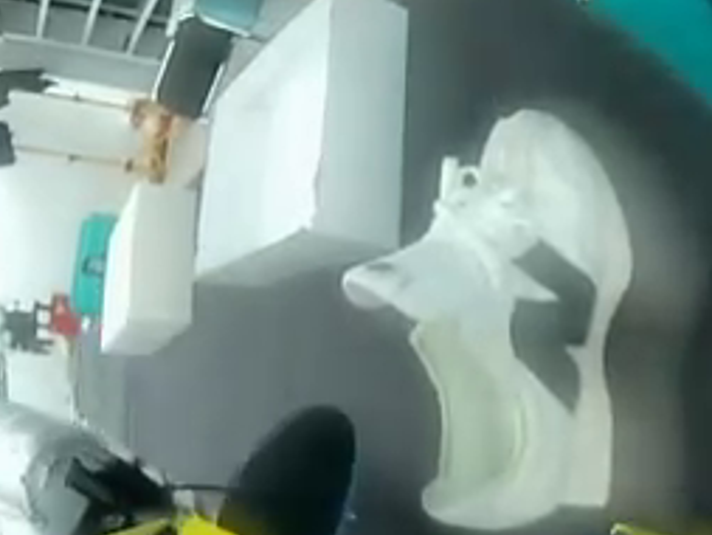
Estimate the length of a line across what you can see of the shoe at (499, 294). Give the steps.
Real span ≈ 24.3 cm
Edge pixels: (450, 162), (578, 505)
Span in pixels = √((578 − 450)² + (505 − 162)²) = 366 px
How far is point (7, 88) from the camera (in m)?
3.820
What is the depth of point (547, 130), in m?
0.387
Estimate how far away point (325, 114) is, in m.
0.549
